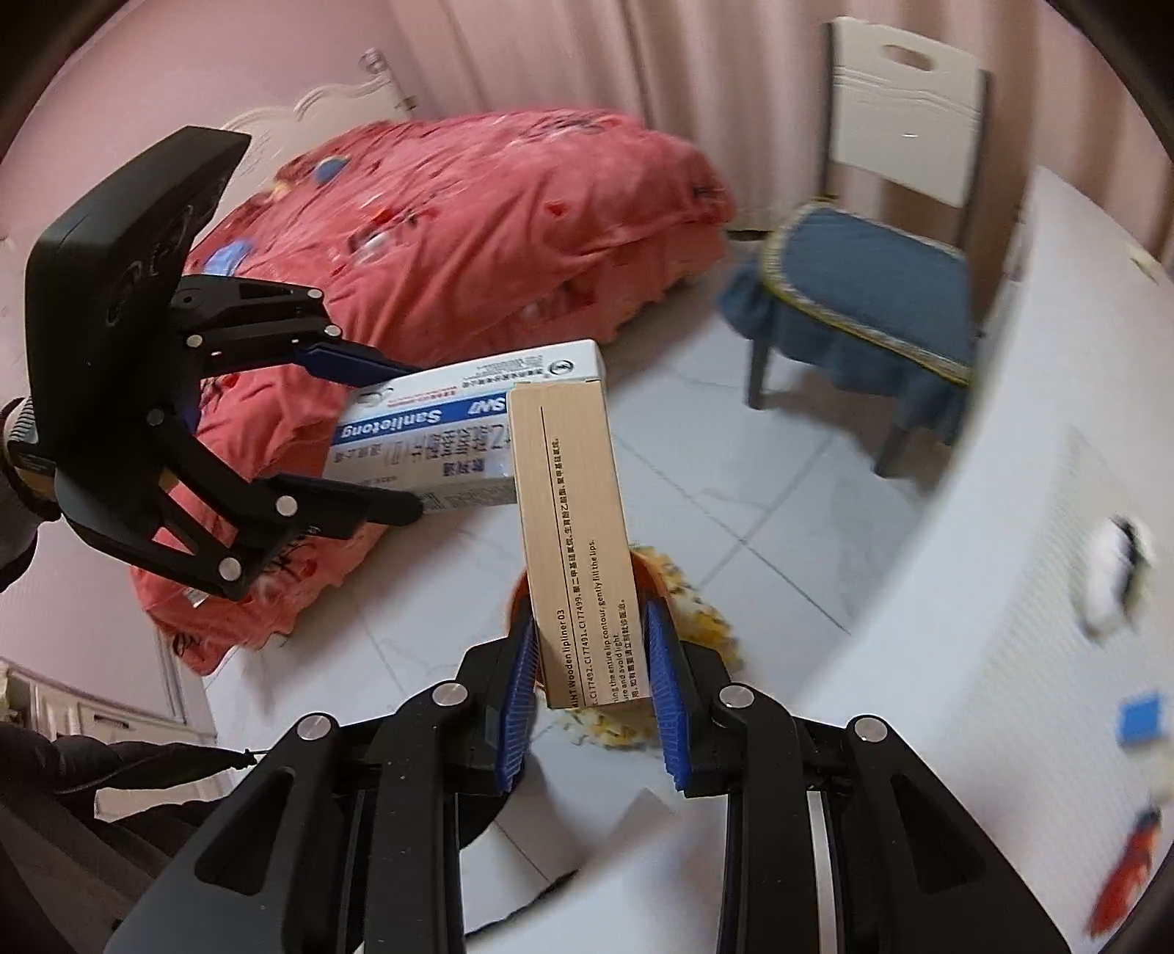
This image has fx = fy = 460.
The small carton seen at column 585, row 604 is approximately 2.5 cm in width.
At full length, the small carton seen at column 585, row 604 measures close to 8.3 cm.
